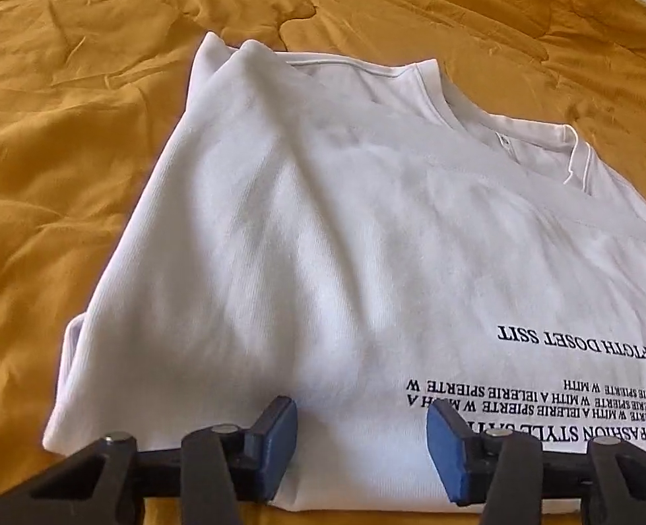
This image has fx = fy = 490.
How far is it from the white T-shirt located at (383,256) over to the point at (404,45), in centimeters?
Around 32.9 centimeters

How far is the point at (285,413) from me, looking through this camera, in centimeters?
Around 11.9 centimeters

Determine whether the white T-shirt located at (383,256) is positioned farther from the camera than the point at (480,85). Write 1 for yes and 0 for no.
0

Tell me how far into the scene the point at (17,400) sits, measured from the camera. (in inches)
Around 4.4 inches

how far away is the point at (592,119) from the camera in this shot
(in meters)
Around 0.567 meters

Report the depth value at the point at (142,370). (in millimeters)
Around 124 millimeters

